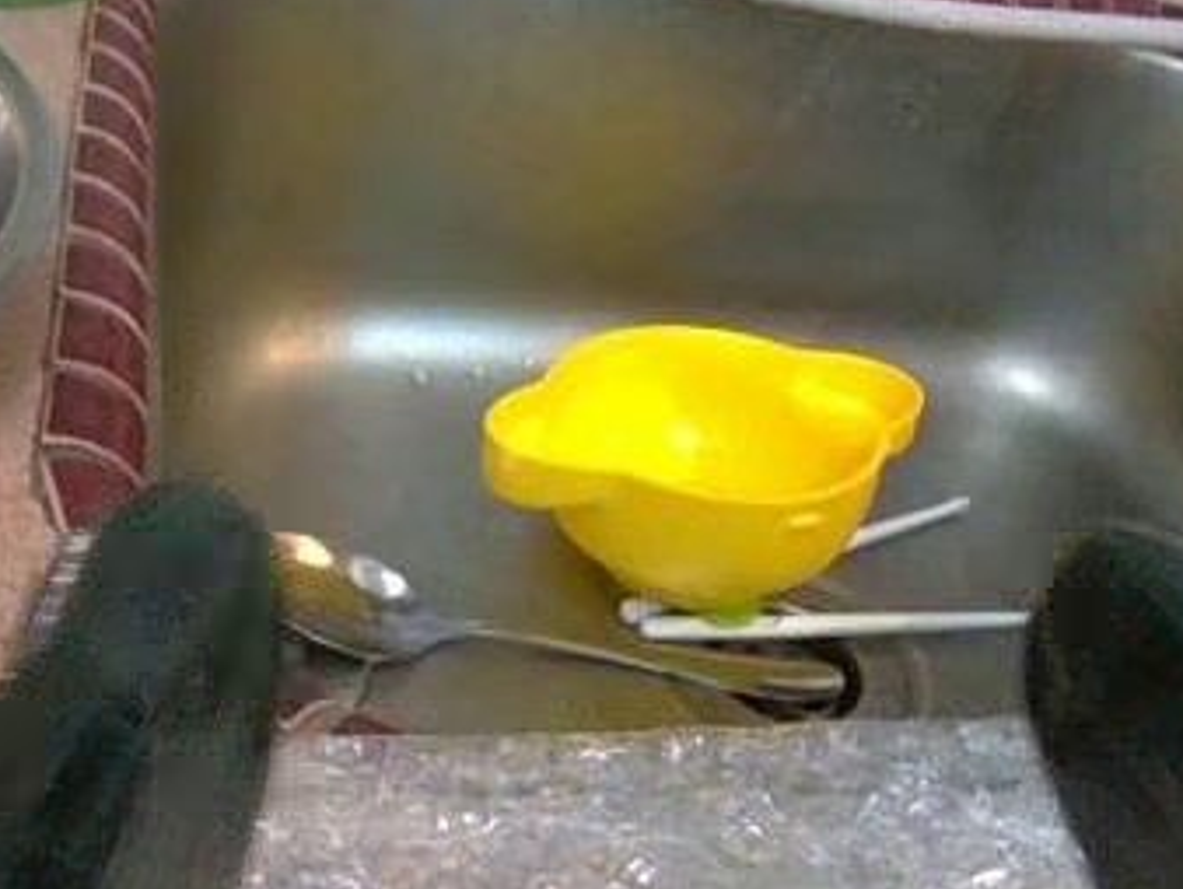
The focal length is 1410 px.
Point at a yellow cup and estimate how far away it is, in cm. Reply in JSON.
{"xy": [698, 446], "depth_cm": 44.8}
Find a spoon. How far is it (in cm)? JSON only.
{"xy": [481, 631], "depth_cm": 40.6}
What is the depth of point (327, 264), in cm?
45.3
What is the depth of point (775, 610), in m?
0.447
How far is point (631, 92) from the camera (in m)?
0.453
